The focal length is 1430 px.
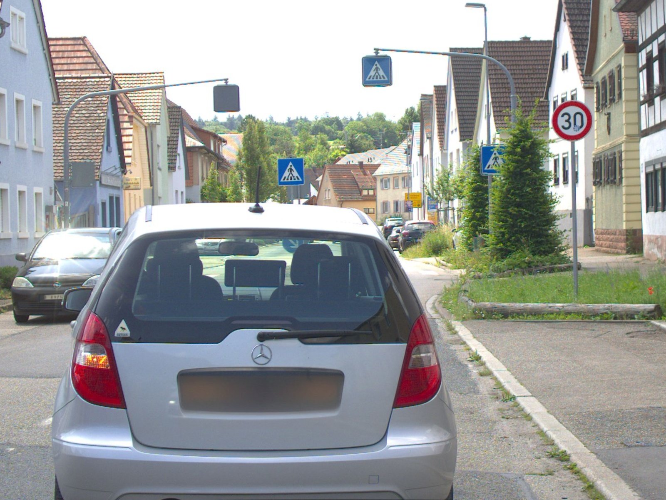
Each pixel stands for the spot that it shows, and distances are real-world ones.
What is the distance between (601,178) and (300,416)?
50424mm

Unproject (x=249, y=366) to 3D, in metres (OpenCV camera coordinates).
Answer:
(-0.34, 0.47, 5.86)

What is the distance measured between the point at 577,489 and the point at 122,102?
47.0m

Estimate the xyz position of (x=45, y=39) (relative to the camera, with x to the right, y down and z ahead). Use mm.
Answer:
(-8372, -6088, 41565)

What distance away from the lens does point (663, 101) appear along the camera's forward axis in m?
38.4

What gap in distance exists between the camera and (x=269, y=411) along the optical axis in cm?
583

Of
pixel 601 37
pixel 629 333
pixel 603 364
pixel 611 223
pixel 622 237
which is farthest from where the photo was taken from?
pixel 601 37

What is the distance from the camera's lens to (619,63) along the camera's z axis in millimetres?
47798

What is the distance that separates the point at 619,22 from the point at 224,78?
13647 mm

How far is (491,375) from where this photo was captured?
1398cm

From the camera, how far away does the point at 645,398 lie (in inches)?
459

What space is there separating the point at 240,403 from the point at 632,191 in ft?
133

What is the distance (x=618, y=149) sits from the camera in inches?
1891

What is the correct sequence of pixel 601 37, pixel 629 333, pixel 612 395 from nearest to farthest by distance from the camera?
pixel 612 395
pixel 629 333
pixel 601 37

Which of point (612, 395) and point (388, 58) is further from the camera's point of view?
point (388, 58)

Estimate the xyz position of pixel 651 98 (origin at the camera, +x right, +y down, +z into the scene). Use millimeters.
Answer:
(9711, -4594, 43493)

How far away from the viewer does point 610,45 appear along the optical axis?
50.3m

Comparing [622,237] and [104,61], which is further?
[104,61]

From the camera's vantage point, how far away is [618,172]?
157 feet

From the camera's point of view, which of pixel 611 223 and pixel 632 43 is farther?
pixel 611 223

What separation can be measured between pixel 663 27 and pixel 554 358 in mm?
24690

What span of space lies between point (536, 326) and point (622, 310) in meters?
1.19

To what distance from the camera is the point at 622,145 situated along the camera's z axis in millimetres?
46661
